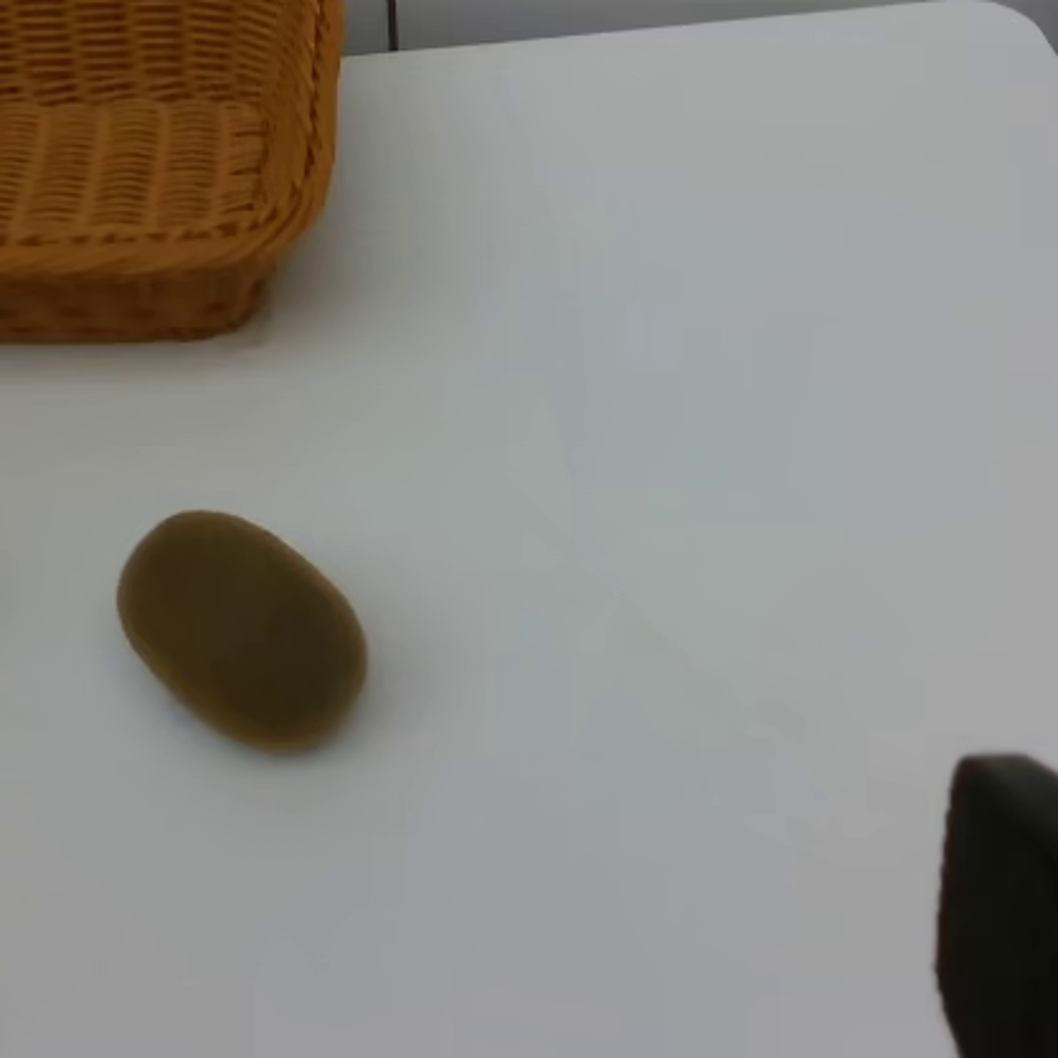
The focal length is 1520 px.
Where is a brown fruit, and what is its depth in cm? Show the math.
Pixel: (244, 630)
Edge pixels: (147, 534), (341, 728)
Apparent size = √((341 - 147)² + (728 - 534)²) = 274 px
Actual size ≈ 8.2 cm
Distance = focal length × actual size / apparent size = 1520 × 8.2 / 274 = 45.5 cm
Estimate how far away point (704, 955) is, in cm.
39.1
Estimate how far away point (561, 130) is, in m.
0.645
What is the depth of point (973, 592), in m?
0.464
